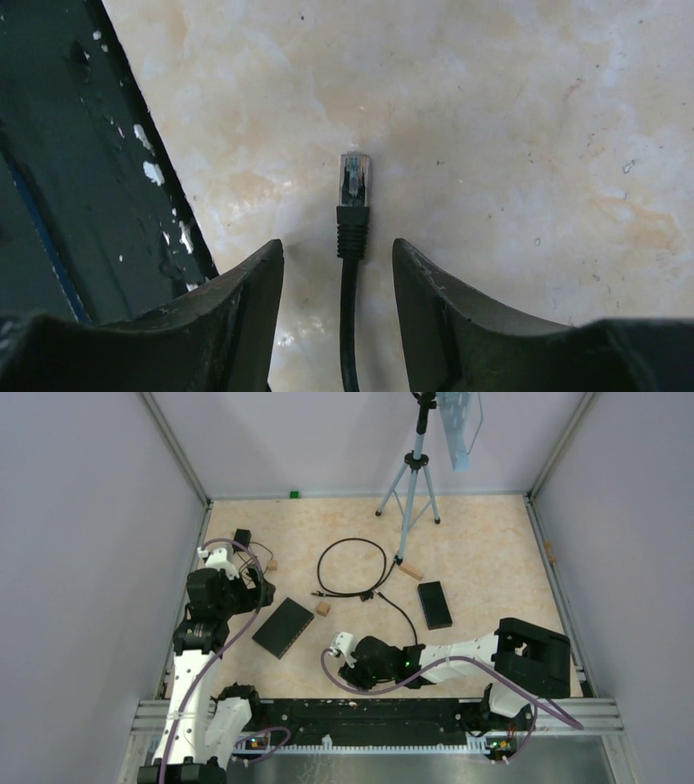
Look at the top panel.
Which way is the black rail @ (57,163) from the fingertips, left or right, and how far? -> The TCP must translate sideways to align with the black rail @ (57,163), by 12.6 cm left.
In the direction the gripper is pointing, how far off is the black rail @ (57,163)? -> For the fingertips to be even with the black rail @ (57,163), the arm must advance 3.3 cm.
